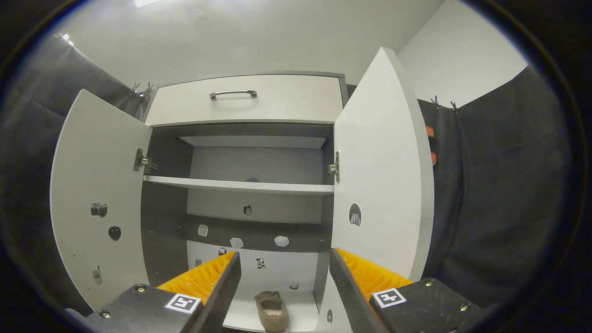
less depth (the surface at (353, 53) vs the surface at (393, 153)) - The surface at (393, 153)
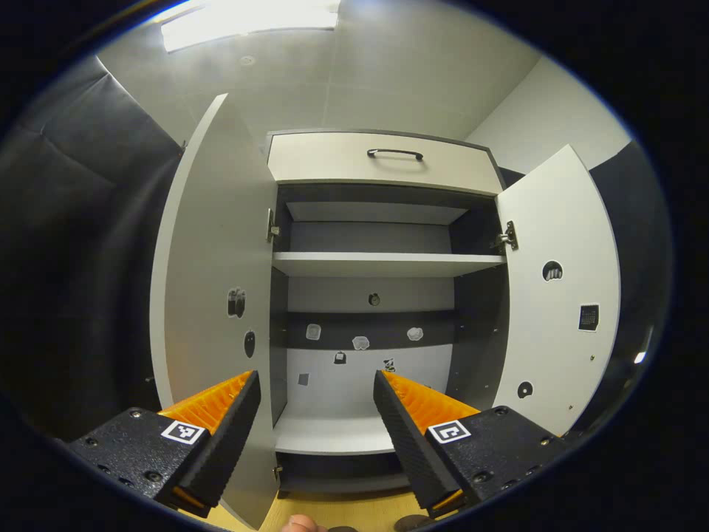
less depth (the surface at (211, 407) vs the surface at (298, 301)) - The surface at (211, 407)
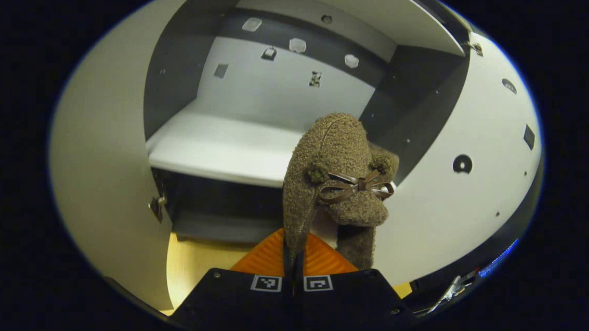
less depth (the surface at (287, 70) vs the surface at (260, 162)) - The surface at (260, 162)
